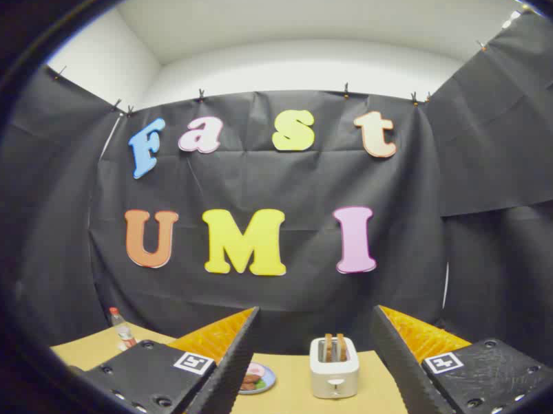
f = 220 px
point (385,192) camera depth: 83.6 centimeters
spatial distance point (357,375) to point (258,298): 55.5 centimeters
far object point (258,298) vs point (357,375): point (258,298)
estimated depth of point (418,80): 95.2 centimeters
